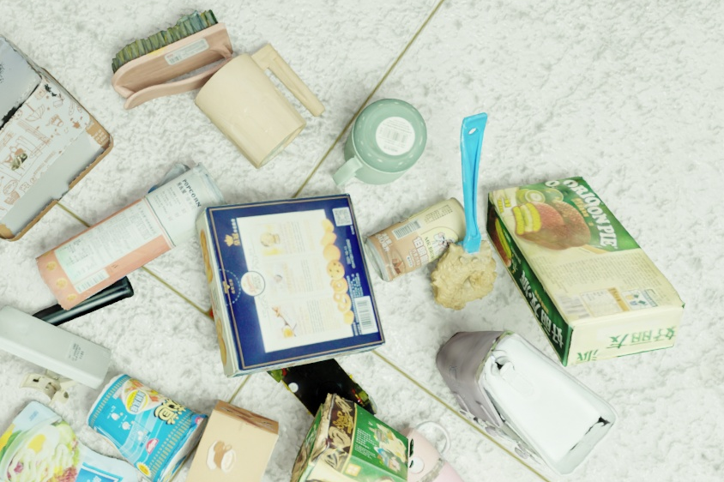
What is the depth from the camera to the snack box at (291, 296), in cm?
86.8
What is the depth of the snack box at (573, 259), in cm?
83.2
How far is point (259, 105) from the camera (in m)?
0.86
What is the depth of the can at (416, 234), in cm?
90.8
